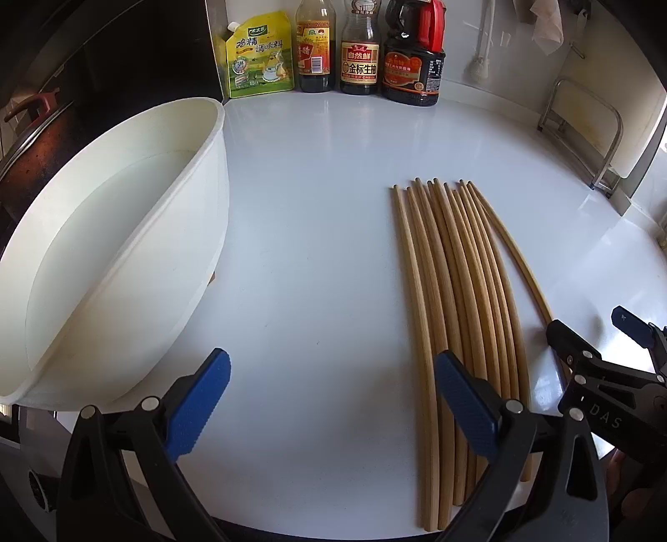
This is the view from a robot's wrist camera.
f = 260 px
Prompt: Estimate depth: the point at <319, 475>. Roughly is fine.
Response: I'd say 10 centimeters.

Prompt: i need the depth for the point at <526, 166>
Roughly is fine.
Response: The camera is 25 centimeters from the point at <526, 166>.

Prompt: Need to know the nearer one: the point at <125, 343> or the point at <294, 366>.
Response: The nearer one is the point at <125, 343>.

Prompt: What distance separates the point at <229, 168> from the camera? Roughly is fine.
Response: It's roughly 22 centimeters from the lens.

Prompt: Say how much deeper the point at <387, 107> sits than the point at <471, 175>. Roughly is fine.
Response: About 9 centimeters.

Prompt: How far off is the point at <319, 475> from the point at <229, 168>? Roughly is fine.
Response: Around 26 centimeters.

